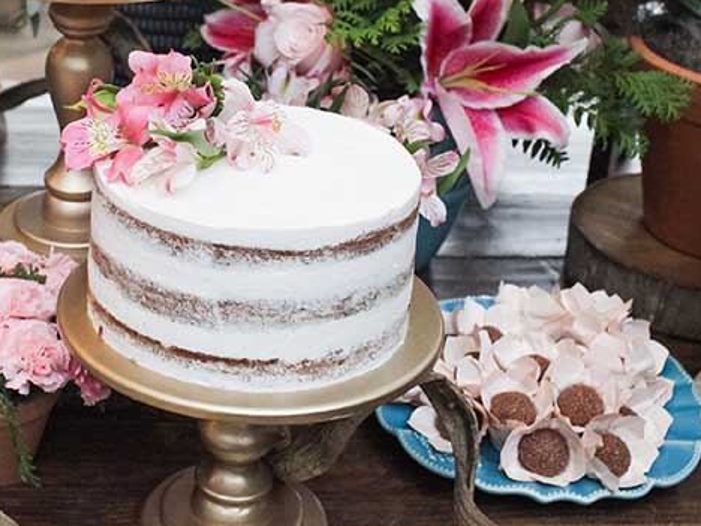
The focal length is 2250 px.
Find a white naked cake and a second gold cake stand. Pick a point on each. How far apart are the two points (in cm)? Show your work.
White naked cake: at (261, 264), depth ≈ 122.8 cm
Second gold cake stand: at (65, 71), depth ≈ 154.9 cm
Offset in the image plane ≈ 16.6 cm
Depth offset = 154.9 − 122.8 = 32.1 cm
Distance = √(offset in the image plane² + depth offset²) = √(16.6² + 32.1²) = 36.1 cm
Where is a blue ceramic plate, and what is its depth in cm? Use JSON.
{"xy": [583, 489], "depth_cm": 141.1}
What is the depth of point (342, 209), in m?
1.245
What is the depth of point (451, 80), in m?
1.502
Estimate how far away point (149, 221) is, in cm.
124.2
